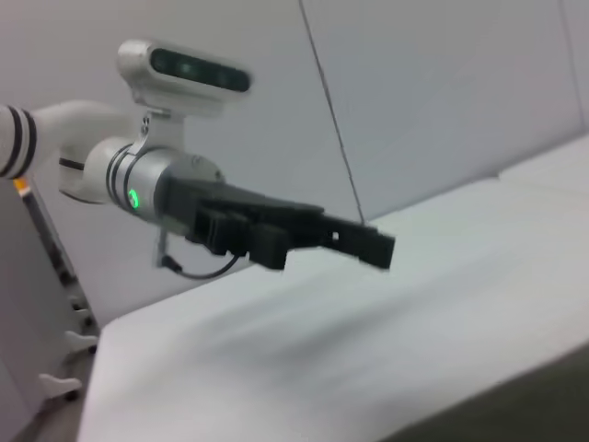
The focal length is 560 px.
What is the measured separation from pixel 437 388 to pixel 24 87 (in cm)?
60.4

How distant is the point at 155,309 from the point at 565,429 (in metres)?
0.559

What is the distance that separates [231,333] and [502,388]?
31.9 cm

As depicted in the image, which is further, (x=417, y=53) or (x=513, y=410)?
(x=417, y=53)

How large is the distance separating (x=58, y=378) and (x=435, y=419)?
6.345ft

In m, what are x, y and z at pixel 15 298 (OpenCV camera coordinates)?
(-0.941, 0.251, 1.861)

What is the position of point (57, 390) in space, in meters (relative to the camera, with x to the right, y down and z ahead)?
(-0.813, 0.564, 1.889)

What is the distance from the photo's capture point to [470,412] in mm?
365

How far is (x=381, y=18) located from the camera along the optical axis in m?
0.790

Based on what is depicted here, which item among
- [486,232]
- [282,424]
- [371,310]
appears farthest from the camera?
[486,232]

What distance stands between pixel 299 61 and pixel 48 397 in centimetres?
161.1

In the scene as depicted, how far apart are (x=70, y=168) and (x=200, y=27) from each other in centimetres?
32.9

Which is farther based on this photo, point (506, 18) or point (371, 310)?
point (506, 18)

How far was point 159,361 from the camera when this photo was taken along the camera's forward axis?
23.88 inches

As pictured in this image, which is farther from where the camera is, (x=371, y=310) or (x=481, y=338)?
(x=371, y=310)

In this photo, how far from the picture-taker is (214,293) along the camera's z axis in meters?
0.750

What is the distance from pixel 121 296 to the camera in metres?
0.787

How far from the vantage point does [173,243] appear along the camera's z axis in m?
0.791

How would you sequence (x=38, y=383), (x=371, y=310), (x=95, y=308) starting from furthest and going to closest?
(x=38, y=383), (x=95, y=308), (x=371, y=310)

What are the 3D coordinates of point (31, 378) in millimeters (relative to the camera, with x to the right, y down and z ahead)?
(-874, 506, 1836)

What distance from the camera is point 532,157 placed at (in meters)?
0.892

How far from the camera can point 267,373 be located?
0.513m

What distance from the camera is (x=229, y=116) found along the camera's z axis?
76.9cm
